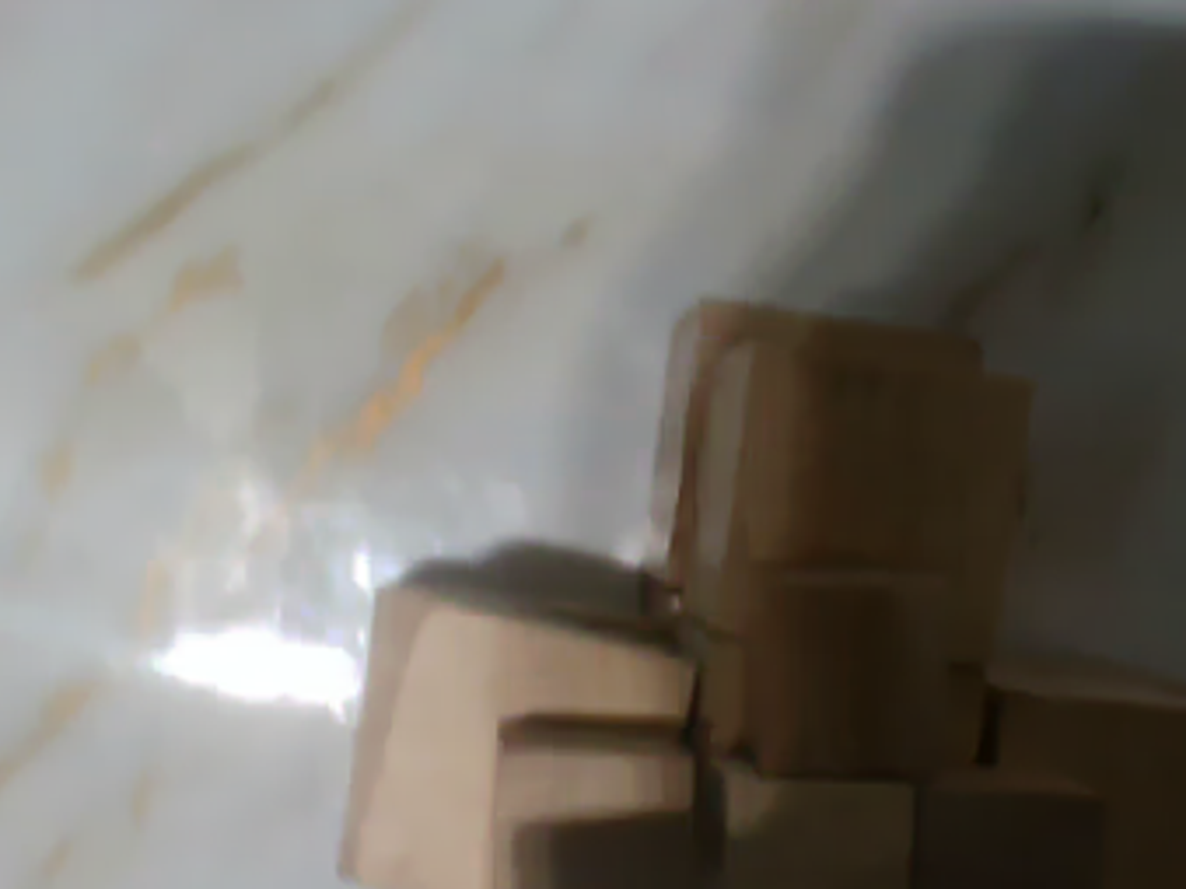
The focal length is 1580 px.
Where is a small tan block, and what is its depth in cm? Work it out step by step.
Location: (816, 845)
Edge pixels: (723, 861), (909, 866)
Span in the image = sqrt((909 - 723)^2 + (866 - 861)^2) = 186 px
Actual span ≈ 2.9 cm
Distance from the camera = focal length * actual span / span in the image = 1580 * 2.9 / 186 = 24.6 cm
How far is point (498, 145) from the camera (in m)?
0.361
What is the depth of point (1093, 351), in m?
0.382
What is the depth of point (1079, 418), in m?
0.383
